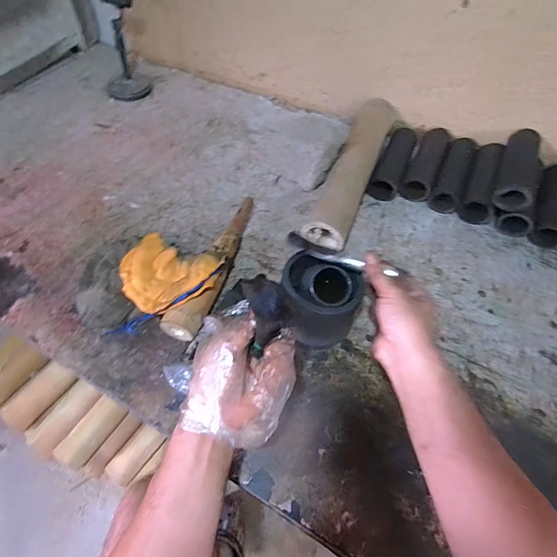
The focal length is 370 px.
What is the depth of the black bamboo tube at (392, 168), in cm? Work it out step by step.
Edge pixels: (406, 127), (378, 200)
Real span: about 15.4 cm
Span in pixels = sqrt((406 - 378)^2 + (200 - 127)^2) = 78 px
Distance = focal length * real span / span in pixels = 370 * 15.4 / 78 = 73.1 cm
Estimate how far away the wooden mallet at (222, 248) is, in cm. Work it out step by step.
Edge pixels: (253, 202), (163, 332)
Real span: about 25.0 cm
Span in pixels = sqrt((253 - 163)^2 + (332 - 202)^2) = 158 px
Distance = focal length * real span / span in pixels = 370 * 25.0 / 158 = 58.5 cm
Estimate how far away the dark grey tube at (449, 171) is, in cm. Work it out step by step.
Edge pixels: (469, 138), (438, 212)
Real span: about 15.5 cm
Span in pixels = sqrt((469 - 438)^2 + (212 - 138)^2) = 80 px
Distance = focal length * real span / span in pixels = 370 * 15.5 / 80 = 71.7 cm
